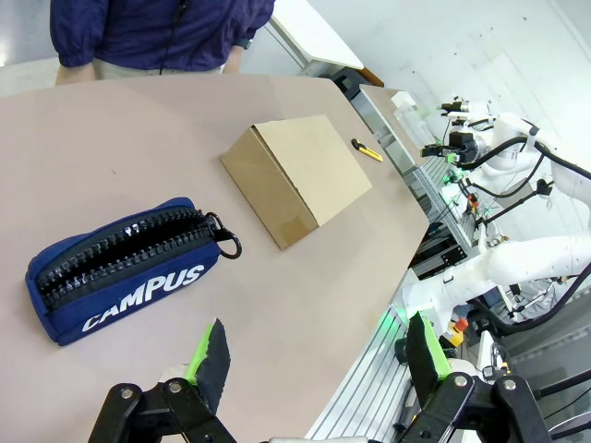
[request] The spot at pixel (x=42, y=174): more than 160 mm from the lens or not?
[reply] yep
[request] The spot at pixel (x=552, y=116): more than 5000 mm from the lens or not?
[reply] nope
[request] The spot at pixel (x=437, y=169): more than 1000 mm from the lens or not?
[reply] yep
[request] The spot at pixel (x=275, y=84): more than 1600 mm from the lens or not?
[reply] nope
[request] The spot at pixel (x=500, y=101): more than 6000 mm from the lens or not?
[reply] nope
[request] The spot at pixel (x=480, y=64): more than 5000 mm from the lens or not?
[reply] nope
